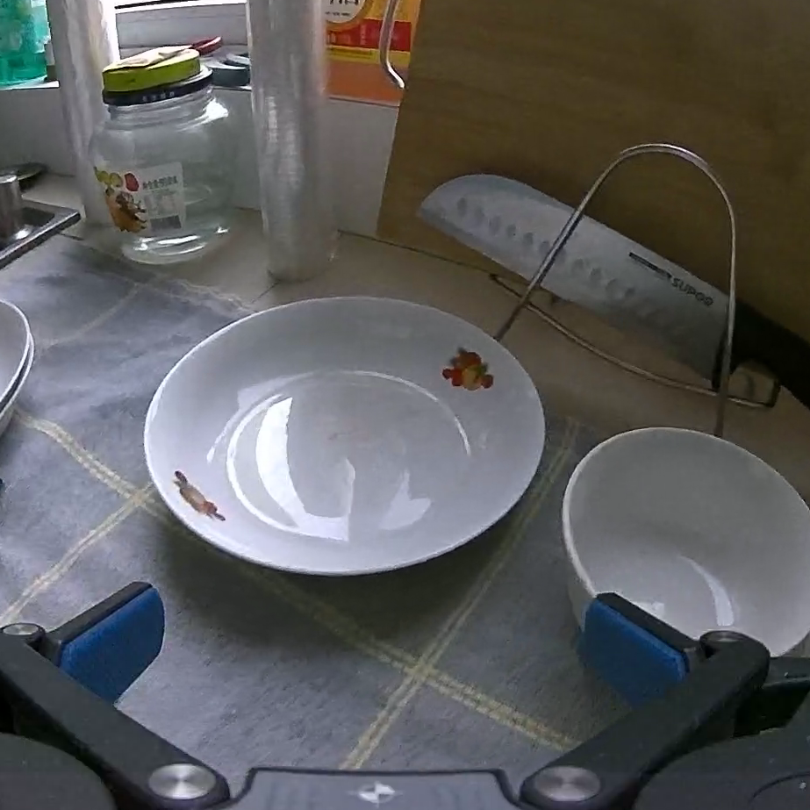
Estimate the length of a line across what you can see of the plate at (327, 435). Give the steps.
True size ~ 17.9 cm
Edges: (145, 436), (543, 436)
Size in the image = 543 - 145 = 398 px
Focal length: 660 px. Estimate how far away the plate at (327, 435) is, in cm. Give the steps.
Distance = focal length * true size / size in the image = 660 * 17.9 / 398 = 29.7 cm
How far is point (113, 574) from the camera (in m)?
0.27
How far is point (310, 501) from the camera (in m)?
0.29
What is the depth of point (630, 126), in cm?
27.7
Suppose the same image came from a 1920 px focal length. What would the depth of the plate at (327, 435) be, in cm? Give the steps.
Distance = focal length * true size / size in the image = 1920 * 17.9 / 398 = 86.4 cm
